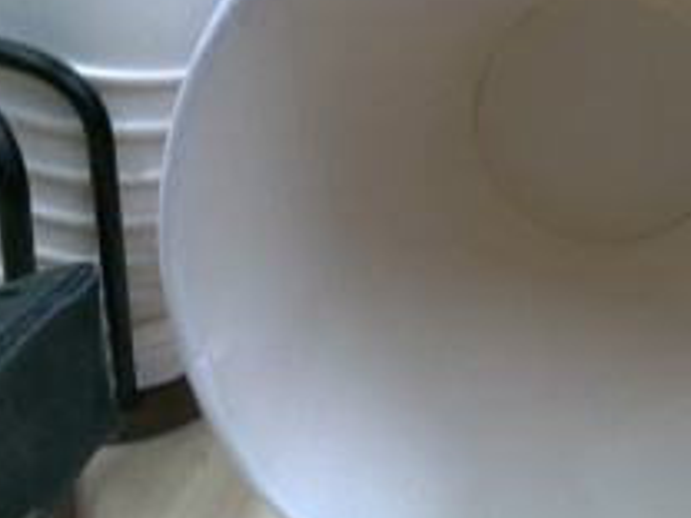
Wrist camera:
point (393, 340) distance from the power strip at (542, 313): No power strip visible
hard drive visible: Nope
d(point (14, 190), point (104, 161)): 0.030 m
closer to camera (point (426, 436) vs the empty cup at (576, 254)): Point (426, 436)
